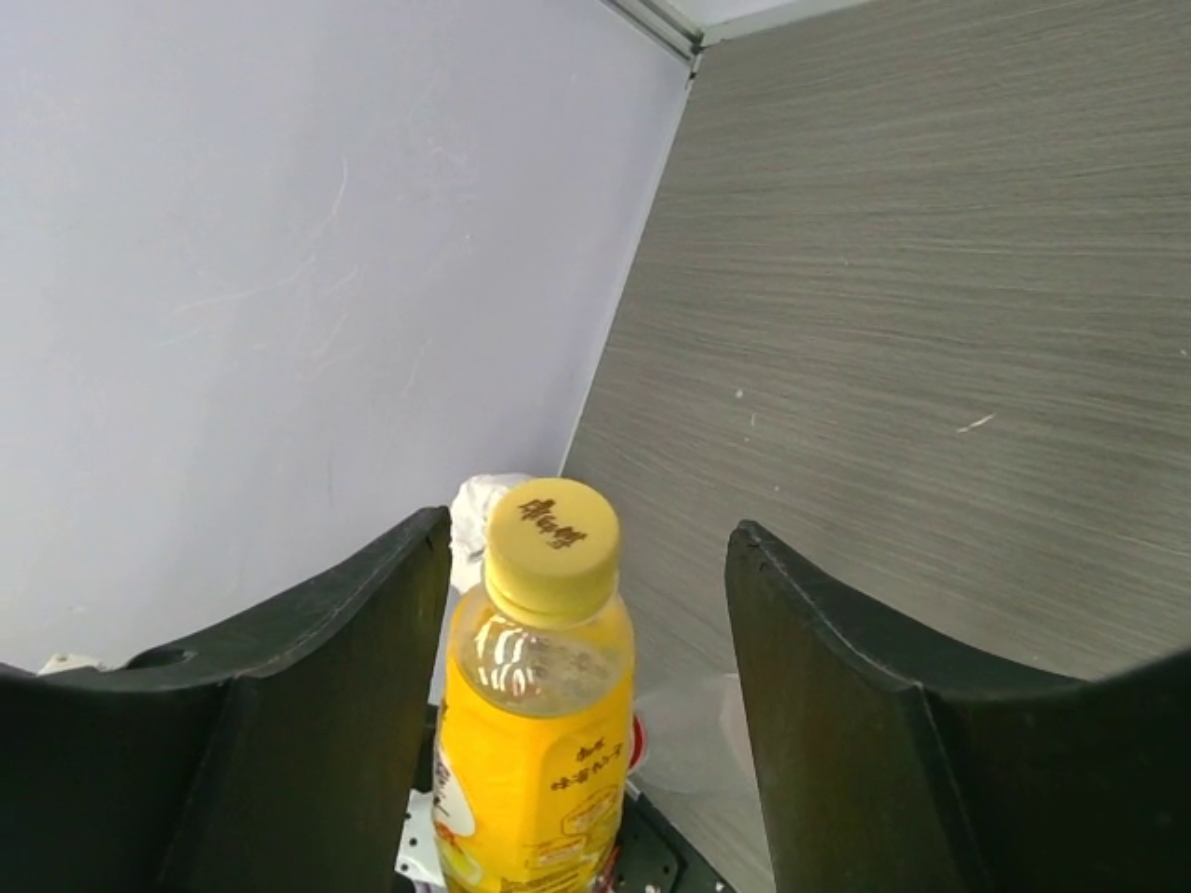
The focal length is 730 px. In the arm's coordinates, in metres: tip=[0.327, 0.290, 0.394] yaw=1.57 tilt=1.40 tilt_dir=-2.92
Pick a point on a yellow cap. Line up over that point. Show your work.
Yellow cap: at (553, 527)
Going straight down, the gripper lands at: (1167, 675)
Offset right in the image ≈ -0.022 m
Offset up in the image ≈ 0.008 m
Image right, in the arm's axes = (cos(yaw), sin(yaw)) = (cos(1.57), sin(1.57)) = (0.001, 1.000)
Image up, in the arm's axes = (-sin(yaw), cos(yaw)) = (-1.000, 0.001)
Move = offset right * image right + offset up * image up = -0.022 * (0.001, 1.000) + 0.008 * (-1.000, 0.001) = (-0.008, -0.022) m
New position = tip + move = (0.327, 0.290) + (-0.008, -0.022) = (0.319, 0.268) m
Length of the move = sqrt((-0.008)^2 + (-0.022)^2) = 0.023 m
Lined up already (within 0.02 m)? 0.023 >= 0.02, so no
